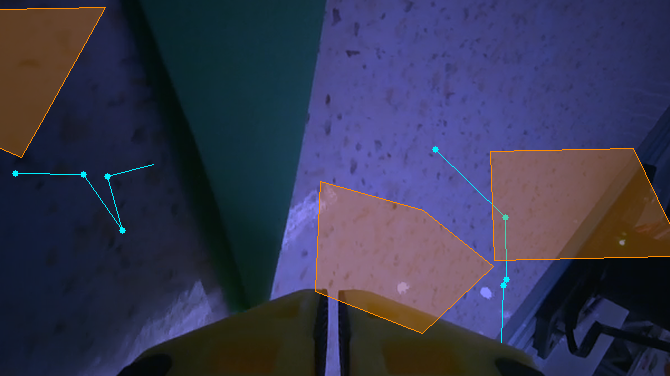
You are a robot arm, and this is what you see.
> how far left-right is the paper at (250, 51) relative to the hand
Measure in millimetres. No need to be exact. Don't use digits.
left fifteen millimetres
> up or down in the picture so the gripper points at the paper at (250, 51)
up
